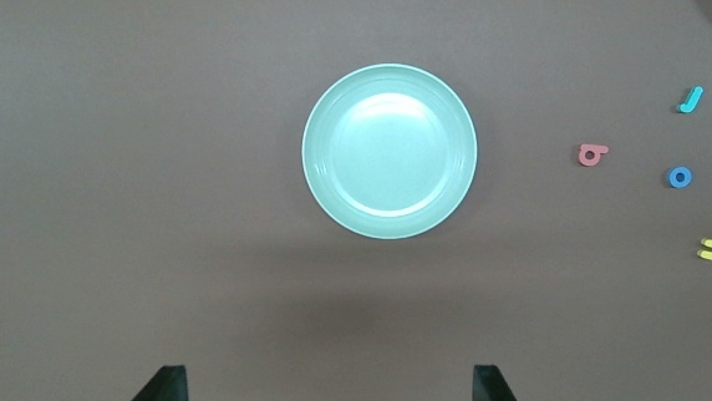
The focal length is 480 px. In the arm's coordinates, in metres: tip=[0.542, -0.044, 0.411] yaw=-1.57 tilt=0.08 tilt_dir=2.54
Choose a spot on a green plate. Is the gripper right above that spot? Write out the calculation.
Green plate: at (390, 151)
Spot straight below the gripper: (368, 194)
Offset right in the picture ≈ 0.026 m
Offset up in the picture ≈ 0.049 m
Picture right, in the arm's axes = (cos(yaw), sin(yaw)) = (cos(-1.57), sin(-1.57)) = (0.001, -1.000)
Picture up, in the arm's axes = (-sin(yaw), cos(yaw)) = (1.000, 0.001)
Move = offset right * picture right + offset up * picture up = 0.026 * (0.001, -1.000) + 0.049 * (1.000, 0.001) = (0.049, -0.026) m
Target = tip + move = (0.542, -0.044) + (0.049, -0.026) = (0.591, -0.070) m
Distance to move = sqrt(0.049^2 + (-0.026)^2) = 0.055 m
Lined up (within 0.02 m)? 0.055 >= 0.02, so no
